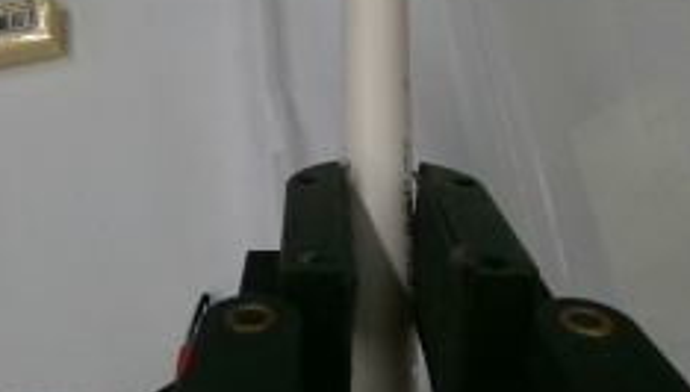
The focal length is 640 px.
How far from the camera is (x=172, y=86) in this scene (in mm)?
228

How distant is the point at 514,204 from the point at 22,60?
0.183 meters

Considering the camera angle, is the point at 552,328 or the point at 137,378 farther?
the point at 137,378

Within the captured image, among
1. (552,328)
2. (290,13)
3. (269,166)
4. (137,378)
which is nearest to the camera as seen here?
(552,328)

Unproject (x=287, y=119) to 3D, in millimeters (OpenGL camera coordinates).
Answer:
(-20, 27, -224)

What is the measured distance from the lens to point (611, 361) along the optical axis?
63 millimetres

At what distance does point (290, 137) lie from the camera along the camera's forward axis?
22.2cm

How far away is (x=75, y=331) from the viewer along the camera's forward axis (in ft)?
0.653

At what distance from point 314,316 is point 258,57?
0.572ft

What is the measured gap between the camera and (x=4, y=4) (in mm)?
225

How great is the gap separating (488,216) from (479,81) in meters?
0.155

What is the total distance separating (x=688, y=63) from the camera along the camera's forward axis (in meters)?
0.232

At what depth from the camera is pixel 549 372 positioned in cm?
6.5

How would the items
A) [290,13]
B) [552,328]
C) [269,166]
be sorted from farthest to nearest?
[290,13], [269,166], [552,328]

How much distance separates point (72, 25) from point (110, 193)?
72 mm

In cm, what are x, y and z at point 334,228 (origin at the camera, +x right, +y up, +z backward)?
(-0.1, -0.4, -8.0)

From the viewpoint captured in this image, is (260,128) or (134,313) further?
(260,128)

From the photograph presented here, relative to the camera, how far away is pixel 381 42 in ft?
0.315

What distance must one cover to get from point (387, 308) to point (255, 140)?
5.53 inches

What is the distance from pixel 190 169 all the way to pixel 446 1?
0.114 meters

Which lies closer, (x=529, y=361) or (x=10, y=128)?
(x=529, y=361)

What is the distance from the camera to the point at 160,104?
226 millimetres

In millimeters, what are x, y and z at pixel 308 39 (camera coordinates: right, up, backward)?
(-14, 58, -235)
